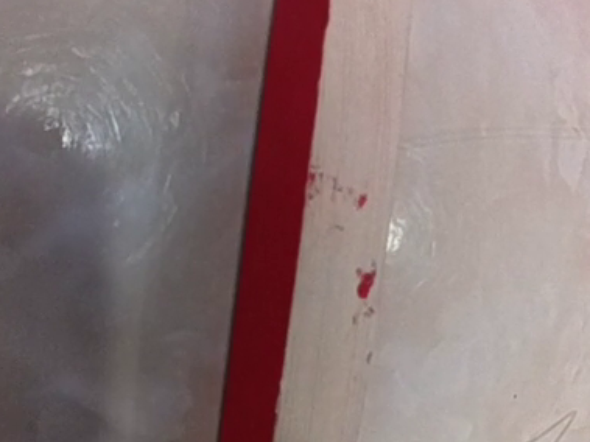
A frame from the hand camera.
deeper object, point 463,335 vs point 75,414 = Point 463,335
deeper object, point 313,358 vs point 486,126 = Point 486,126
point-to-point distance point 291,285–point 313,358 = 0.4 inches
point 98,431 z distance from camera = 3.3 inches
